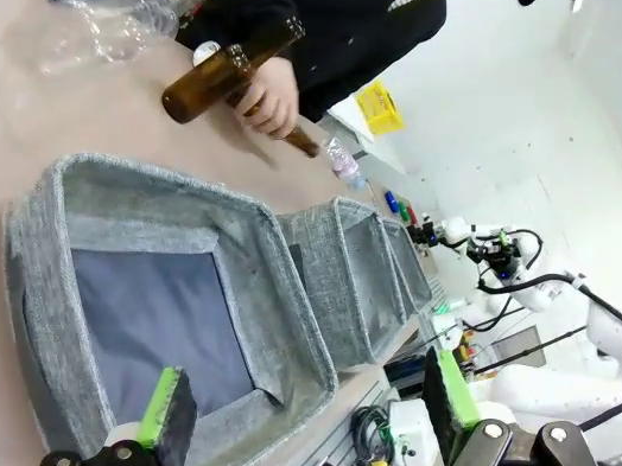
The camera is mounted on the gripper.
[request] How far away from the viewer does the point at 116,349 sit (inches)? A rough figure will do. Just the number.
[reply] 12
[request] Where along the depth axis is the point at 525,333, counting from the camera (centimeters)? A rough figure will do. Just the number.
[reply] 245
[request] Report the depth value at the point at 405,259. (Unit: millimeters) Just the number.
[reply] 1121
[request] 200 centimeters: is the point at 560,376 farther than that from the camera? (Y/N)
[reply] N.
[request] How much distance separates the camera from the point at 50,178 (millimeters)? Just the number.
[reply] 209
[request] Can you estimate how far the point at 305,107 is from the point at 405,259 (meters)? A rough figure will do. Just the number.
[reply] 0.48
